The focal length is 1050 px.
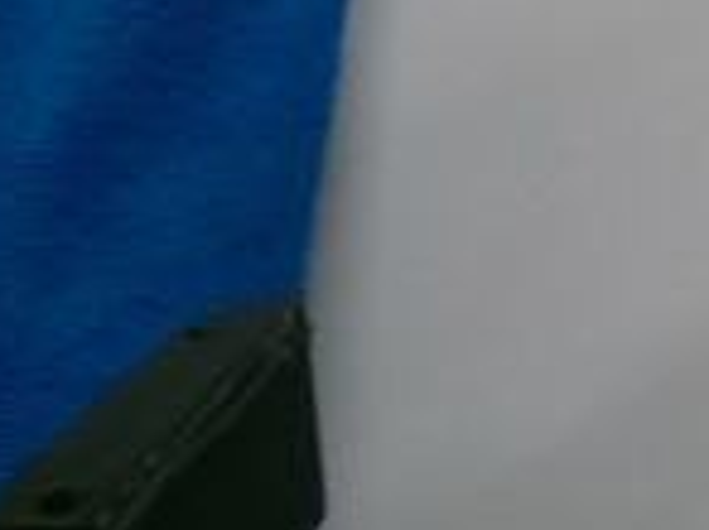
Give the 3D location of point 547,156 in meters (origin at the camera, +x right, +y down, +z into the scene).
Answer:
(0.038, -0.021, 0.204)

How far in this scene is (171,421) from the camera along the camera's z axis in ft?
0.267

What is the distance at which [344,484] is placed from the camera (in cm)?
17.2

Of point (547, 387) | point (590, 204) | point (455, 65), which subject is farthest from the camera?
point (455, 65)

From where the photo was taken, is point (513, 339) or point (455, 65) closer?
point (513, 339)

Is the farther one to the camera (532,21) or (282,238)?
(532,21)

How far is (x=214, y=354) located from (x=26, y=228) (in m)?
0.106

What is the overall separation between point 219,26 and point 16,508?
5.86 inches

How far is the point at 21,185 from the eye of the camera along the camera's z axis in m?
0.193

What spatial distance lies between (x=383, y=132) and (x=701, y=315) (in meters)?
0.073

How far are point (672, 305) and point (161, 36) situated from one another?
10.5 cm

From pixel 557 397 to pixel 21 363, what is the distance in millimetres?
83

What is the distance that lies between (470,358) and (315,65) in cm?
6.3

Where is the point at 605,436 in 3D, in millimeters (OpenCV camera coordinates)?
(41, 28, 169)

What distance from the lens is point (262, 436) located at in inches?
3.53

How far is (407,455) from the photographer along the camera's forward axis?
0.568 feet

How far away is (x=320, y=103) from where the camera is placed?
0.649ft

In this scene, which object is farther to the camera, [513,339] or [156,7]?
[156,7]

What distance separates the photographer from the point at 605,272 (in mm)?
187

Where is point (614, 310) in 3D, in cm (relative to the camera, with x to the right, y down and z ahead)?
(4.6, 0.8, 18.2)

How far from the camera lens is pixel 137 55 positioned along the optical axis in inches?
8.01

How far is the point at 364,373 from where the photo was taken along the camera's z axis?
0.600 ft

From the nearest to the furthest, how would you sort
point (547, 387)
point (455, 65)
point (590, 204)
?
point (547, 387), point (590, 204), point (455, 65)
